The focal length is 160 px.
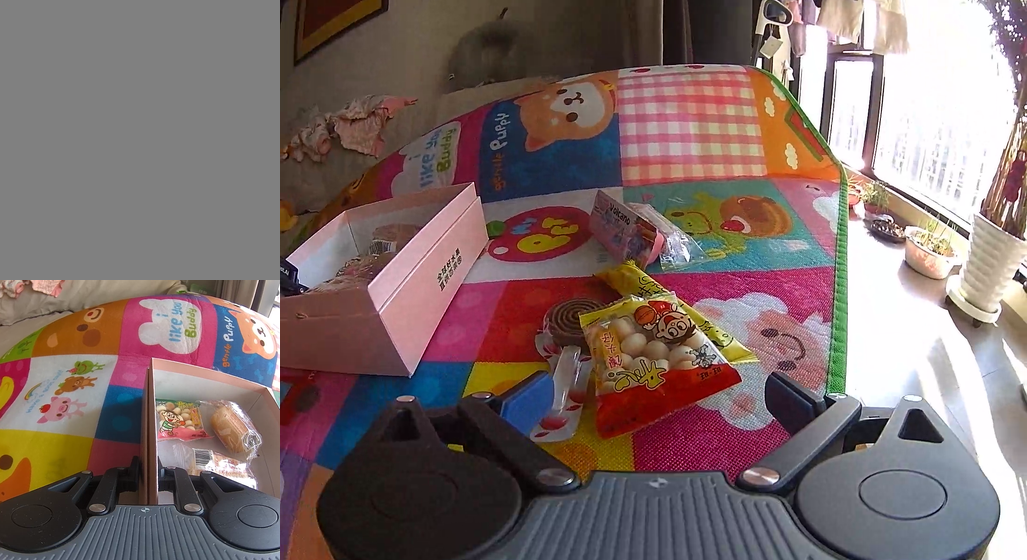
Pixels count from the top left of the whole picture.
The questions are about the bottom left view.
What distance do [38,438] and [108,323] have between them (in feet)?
0.813

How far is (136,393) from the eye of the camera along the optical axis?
234 millimetres

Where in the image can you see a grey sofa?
(25, 305)

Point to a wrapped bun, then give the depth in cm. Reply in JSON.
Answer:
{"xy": [233, 428], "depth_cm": 16.4}

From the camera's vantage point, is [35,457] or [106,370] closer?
[35,457]

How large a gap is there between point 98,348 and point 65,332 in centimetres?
8.8

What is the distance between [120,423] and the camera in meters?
0.197

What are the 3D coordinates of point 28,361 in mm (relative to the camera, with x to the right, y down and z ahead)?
(-246, -129, 277)

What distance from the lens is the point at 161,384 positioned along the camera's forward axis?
8.18 inches

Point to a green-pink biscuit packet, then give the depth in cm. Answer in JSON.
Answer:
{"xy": [178, 420], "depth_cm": 19.4}

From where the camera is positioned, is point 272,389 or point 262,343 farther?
point 272,389

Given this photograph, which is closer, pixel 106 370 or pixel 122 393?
pixel 122 393

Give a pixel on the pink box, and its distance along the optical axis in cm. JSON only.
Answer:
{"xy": [151, 418], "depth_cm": 12.6}

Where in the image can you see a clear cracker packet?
(219, 461)

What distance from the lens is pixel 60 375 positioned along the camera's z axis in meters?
0.279

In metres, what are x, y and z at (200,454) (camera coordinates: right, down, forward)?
(0.059, 0.034, 0.148)

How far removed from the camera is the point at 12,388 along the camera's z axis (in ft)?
0.882

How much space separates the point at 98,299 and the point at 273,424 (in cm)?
96.7

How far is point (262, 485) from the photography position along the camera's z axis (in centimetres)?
15.1

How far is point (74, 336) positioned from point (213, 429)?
30.2 centimetres

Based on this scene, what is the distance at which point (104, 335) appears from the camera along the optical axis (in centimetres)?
28.2

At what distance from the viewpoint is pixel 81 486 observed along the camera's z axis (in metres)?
0.074
